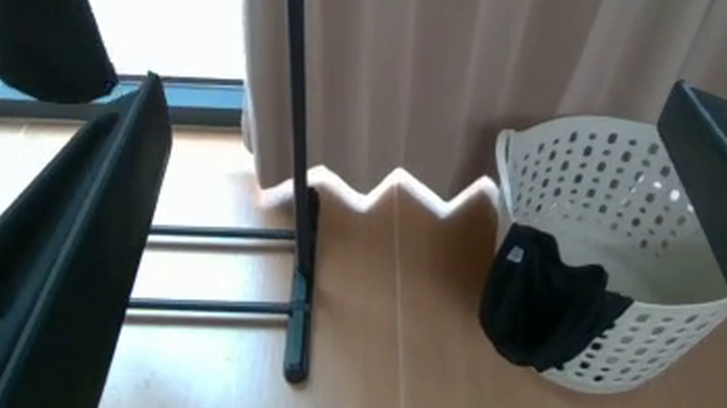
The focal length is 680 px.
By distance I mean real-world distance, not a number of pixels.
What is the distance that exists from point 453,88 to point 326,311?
17.87 inches

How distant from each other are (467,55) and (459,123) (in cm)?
15.1

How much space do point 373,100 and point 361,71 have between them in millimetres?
71

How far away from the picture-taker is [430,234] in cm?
134.7

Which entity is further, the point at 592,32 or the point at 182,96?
the point at 182,96

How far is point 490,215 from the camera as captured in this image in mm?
1390

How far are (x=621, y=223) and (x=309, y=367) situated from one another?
62.7 centimetres

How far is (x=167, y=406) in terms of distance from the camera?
1.093 m

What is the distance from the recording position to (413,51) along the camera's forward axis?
1.154 m

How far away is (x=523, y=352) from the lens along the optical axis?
3.061 ft

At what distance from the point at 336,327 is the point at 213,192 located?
0.396 meters

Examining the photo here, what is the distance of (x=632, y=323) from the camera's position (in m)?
0.937

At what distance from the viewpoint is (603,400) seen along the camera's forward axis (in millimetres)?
1142

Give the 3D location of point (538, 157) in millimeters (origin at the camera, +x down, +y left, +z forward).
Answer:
(-81, -299, 1145)

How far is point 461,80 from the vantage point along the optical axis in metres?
1.149

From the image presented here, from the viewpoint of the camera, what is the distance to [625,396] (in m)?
1.150

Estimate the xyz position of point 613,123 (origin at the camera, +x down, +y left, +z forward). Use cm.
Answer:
(-13.8, -42.7, 113.7)

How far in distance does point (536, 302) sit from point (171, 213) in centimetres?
75.4

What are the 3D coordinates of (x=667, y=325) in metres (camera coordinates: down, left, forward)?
(0.167, -0.422, 0.947)
